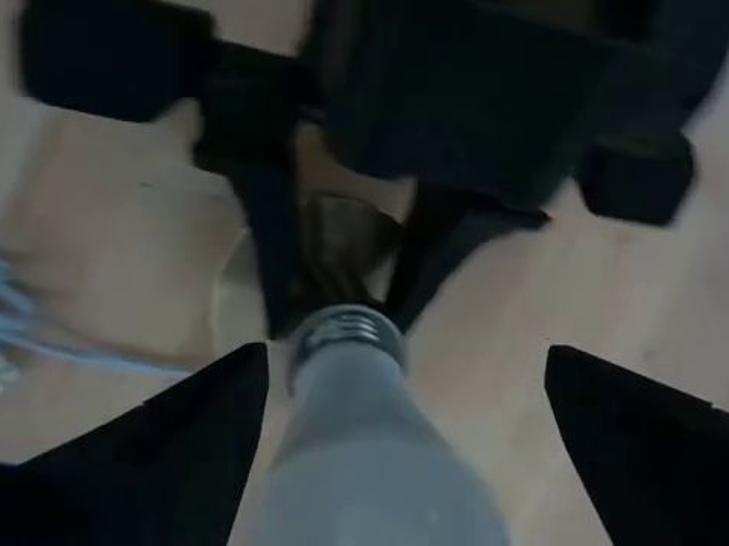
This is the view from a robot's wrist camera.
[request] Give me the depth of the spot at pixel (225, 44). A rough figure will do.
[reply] 5 in
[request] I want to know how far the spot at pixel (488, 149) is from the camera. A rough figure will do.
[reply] 3 in
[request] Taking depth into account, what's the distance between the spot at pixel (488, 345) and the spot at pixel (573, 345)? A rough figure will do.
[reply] 2 in
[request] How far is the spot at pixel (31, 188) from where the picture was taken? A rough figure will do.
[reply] 8 in
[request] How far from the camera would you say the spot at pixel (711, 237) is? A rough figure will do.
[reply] 10 in
